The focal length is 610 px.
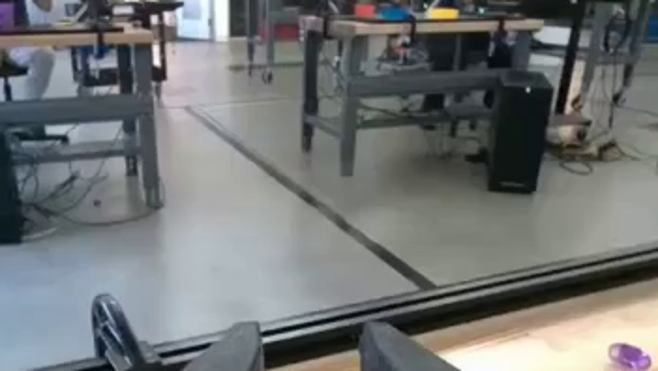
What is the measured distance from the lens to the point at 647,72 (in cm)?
599.6

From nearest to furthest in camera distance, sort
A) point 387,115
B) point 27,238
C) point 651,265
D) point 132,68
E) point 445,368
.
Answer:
point 445,368 < point 651,265 < point 27,238 < point 132,68 < point 387,115

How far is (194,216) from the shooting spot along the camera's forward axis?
288.7 cm

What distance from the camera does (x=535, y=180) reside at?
3.437 m

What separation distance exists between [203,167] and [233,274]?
4.665 feet

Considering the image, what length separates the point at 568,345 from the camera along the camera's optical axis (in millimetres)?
414

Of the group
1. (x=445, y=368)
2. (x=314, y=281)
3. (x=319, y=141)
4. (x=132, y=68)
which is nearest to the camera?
(x=445, y=368)

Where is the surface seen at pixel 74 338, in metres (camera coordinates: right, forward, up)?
(-0.825, 1.851, -0.491)

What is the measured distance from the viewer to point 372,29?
3.090 metres

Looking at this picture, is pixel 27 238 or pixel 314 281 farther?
pixel 27 238

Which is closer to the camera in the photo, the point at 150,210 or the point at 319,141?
the point at 150,210

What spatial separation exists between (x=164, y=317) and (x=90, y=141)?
184.7cm

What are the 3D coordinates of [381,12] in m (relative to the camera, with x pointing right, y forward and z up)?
(0.255, 3.255, 0.878)

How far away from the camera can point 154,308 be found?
2062 millimetres

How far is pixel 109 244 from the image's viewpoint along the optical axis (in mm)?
2554

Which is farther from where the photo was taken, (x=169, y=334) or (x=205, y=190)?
(x=205, y=190)

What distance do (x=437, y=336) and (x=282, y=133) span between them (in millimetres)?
4054

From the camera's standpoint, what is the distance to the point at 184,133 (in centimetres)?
435.1

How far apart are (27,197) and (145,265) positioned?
3.485ft

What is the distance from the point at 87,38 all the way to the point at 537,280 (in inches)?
92.62

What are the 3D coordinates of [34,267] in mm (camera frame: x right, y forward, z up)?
(-1182, 2304, -322)

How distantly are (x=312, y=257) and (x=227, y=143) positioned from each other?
72.72 inches

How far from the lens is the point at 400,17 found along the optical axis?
3166 mm
